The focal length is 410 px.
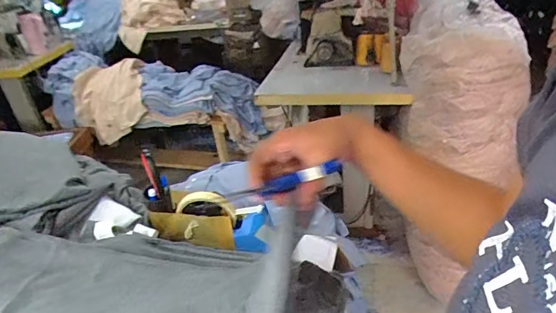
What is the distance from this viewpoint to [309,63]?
1.48 metres

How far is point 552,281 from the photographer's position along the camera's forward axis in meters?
0.18

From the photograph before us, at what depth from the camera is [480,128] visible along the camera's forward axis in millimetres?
1127

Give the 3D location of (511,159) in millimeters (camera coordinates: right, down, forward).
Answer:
(656, 7, 1154)

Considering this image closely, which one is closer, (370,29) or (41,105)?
(370,29)

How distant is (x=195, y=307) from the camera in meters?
0.41

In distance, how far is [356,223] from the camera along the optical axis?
5.433ft

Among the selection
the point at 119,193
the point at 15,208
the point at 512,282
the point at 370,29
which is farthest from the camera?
the point at 370,29

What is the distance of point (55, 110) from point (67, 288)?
1.86m

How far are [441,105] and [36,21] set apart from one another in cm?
196.5

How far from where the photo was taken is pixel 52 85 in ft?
6.42

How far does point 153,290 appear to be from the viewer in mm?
446

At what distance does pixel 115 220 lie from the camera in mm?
607

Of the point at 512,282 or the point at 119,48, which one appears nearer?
the point at 512,282

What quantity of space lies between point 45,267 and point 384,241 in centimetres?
137.1

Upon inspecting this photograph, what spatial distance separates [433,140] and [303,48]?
0.58 metres

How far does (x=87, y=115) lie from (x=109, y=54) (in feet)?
1.23

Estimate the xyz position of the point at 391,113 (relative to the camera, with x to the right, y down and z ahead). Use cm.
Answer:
(40.2, -15.2, 145.4)

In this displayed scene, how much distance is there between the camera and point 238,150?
203.7cm

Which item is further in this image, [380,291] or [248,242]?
[380,291]

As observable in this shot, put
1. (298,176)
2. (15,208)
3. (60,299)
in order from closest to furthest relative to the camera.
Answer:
(298,176) < (60,299) < (15,208)

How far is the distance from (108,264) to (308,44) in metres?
1.12

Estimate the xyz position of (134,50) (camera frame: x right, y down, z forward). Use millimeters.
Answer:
(-705, -519, 2016)
